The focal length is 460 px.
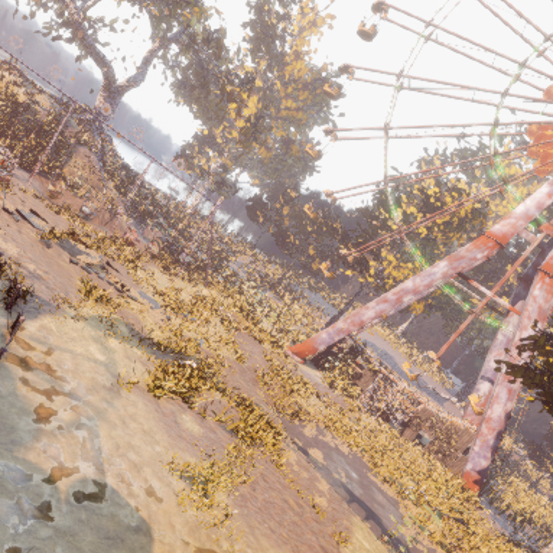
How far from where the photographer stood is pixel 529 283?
133 feet

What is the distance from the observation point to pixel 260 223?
70874 mm

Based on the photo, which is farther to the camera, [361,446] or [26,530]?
[361,446]

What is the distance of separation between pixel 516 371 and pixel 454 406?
45.6 metres

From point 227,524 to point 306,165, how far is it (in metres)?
66.9

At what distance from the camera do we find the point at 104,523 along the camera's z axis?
844 centimetres

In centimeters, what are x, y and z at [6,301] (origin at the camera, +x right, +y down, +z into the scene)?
(-855, 76, 1344)

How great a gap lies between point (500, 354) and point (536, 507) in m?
16.8

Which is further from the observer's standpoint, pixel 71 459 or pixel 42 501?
pixel 71 459

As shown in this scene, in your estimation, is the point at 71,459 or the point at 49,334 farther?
the point at 49,334

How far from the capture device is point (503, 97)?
1550 inches

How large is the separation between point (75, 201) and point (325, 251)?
36532 mm

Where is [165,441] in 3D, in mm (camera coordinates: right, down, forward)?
(-3241, 4782, 12651)

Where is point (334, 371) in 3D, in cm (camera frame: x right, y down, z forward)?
(422, 751, 3636)

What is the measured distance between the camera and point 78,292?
18.3m

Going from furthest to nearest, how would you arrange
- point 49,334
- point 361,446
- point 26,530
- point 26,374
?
point 361,446, point 49,334, point 26,374, point 26,530

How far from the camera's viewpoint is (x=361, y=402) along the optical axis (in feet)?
125

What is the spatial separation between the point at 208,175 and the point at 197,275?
32527 mm

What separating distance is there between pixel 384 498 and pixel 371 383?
50.2ft

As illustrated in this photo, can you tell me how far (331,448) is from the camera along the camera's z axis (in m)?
24.4

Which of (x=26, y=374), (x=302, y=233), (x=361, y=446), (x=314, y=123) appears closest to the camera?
(x=26, y=374)

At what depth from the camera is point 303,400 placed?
27053 millimetres

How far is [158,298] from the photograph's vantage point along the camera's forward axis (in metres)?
26.0
